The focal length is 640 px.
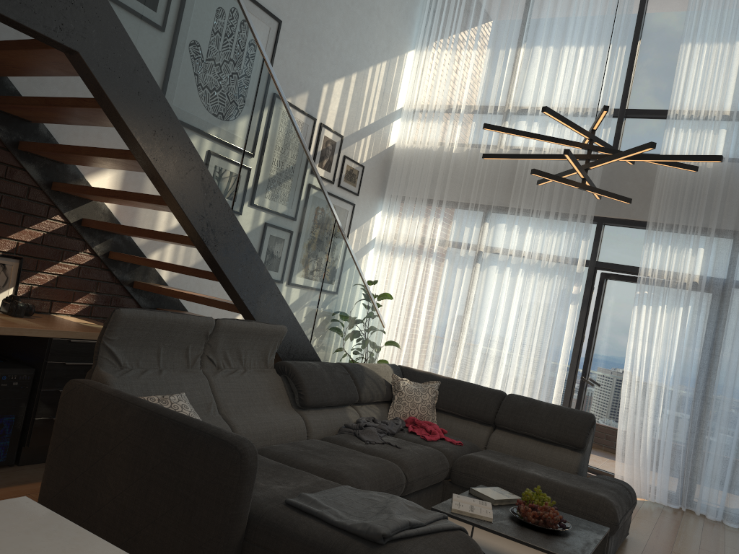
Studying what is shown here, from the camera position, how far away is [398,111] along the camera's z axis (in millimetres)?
7382

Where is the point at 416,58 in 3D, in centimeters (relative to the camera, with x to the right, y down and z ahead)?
(54, -249, 730)

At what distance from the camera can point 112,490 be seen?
2.52 meters

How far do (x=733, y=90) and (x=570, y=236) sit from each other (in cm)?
190

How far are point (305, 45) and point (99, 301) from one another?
2947mm

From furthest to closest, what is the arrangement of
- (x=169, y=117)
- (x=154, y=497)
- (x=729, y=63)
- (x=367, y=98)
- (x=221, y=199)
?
(x=367, y=98) > (x=729, y=63) > (x=221, y=199) > (x=169, y=117) > (x=154, y=497)

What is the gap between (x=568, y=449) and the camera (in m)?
4.39

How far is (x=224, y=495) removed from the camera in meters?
2.26

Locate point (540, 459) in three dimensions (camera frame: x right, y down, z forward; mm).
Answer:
(1168, 1248, 4381)

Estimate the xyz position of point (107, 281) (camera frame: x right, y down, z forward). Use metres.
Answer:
(-1.79, 0.03, 4.38)

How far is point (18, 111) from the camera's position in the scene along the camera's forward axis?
137 inches

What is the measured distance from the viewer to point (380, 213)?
24.2 feet

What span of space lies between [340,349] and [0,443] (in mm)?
2335

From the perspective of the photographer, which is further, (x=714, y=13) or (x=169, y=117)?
(x=714, y=13)

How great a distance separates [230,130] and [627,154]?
6.71 ft

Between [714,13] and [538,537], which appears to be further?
[714,13]

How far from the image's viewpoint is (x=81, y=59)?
268 cm

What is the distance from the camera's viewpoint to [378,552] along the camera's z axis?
2.15 metres

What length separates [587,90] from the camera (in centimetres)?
632

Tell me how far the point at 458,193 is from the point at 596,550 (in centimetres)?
415

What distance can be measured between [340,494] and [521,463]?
184 centimetres

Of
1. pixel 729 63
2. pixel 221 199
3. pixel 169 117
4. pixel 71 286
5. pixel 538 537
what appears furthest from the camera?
pixel 729 63
